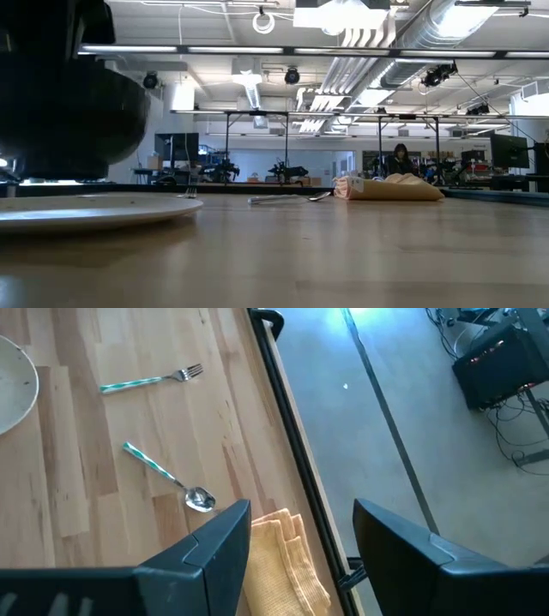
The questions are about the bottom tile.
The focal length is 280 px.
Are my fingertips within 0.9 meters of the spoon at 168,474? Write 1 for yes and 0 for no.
1

